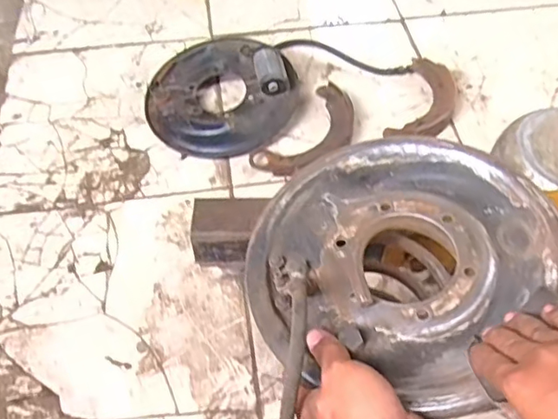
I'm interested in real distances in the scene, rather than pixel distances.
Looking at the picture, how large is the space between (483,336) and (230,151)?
59.0 cm

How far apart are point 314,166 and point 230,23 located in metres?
0.71

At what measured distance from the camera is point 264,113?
968 mm

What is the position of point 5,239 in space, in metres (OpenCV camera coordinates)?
(-0.413, 0.045, 0.861)

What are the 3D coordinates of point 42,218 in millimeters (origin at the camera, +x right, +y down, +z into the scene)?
(-369, 14, 886)

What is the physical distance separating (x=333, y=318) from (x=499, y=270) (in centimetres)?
15.0

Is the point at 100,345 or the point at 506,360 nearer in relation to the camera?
the point at 506,360

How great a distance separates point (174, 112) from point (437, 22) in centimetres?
58.6

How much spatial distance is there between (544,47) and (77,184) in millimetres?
922

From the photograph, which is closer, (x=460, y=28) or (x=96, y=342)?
(x=96, y=342)

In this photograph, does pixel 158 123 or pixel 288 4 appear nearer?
pixel 158 123

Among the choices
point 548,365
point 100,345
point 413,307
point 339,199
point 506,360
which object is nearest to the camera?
point 548,365

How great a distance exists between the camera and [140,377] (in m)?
0.74

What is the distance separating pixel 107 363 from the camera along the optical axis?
74.8cm

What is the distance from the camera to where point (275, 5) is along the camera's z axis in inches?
47.83

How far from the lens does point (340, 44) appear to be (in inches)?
44.68

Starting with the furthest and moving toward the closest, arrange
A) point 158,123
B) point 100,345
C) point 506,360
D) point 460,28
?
1. point 460,28
2. point 158,123
3. point 100,345
4. point 506,360

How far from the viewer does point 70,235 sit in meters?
0.87

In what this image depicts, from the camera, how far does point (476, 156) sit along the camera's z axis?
539 millimetres

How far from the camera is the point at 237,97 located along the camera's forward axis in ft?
3.40

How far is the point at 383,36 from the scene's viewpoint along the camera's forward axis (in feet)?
3.79

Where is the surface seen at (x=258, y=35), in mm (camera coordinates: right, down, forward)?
(-41, -354, 1155)

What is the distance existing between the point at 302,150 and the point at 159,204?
0.25 m
